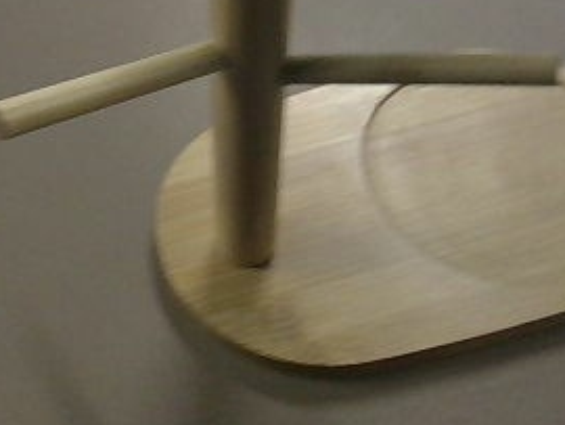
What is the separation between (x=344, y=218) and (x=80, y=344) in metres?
0.12

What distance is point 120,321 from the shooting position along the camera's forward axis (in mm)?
379

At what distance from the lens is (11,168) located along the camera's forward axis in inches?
16.53

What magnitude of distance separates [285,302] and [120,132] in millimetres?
116

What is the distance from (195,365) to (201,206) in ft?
0.23

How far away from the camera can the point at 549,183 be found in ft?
1.39

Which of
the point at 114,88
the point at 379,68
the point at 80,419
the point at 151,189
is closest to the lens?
the point at 114,88

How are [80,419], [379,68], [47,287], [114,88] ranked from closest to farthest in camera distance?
1. [114,88]
2. [379,68]
3. [80,419]
4. [47,287]

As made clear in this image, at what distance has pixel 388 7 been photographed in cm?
49.1

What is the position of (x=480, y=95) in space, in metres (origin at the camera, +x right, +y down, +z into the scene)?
(0.088, -0.053, 0.449)

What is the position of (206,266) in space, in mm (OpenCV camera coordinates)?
(-31, 22, 389)

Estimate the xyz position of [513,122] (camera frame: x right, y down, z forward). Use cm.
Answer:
(10.1, -4.0, 44.1)

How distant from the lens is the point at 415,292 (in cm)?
38.8

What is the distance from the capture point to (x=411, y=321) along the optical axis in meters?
0.38

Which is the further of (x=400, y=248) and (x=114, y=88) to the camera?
(x=400, y=248)

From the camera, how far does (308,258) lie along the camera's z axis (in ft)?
1.29

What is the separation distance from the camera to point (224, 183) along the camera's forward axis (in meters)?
0.35

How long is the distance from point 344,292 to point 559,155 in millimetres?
118

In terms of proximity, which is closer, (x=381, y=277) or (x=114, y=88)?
(x=114, y=88)

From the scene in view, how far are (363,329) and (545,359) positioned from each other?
0.07 meters

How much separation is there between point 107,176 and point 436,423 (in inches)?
6.68

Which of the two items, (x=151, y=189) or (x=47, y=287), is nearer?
(x=47, y=287)

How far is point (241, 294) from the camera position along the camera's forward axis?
38.4 centimetres
